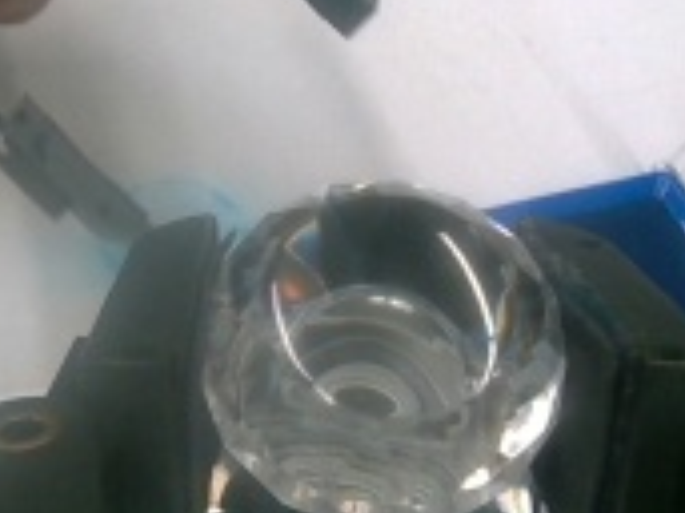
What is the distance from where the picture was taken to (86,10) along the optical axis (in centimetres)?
34.2

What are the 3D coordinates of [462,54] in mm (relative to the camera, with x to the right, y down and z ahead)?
(47, -80, 346)

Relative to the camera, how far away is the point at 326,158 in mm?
306

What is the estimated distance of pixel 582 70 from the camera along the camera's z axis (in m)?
0.347

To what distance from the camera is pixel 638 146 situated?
32.5 cm

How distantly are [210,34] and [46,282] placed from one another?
0.421 feet

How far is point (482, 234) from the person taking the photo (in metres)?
0.090

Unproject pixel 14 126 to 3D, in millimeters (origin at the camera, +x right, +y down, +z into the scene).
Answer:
(-70, -28, 182)

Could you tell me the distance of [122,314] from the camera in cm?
8.3

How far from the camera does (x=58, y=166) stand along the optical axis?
0.608 ft

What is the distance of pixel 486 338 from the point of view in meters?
0.086

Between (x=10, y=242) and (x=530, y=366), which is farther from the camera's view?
(x=10, y=242)

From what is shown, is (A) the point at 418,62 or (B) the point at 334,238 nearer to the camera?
(B) the point at 334,238

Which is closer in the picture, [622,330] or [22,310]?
[622,330]

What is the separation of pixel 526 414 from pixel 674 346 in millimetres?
14

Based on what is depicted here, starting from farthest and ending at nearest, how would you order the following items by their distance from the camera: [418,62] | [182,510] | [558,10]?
[558,10]
[418,62]
[182,510]

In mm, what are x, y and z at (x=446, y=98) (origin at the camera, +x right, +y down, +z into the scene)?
(39, -59, 330)

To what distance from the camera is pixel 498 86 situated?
13.28 inches

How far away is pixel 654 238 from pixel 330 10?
0.424ft

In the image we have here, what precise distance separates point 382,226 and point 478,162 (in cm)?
22.7

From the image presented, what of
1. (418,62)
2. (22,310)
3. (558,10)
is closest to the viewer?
(22,310)

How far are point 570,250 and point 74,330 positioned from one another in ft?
0.626
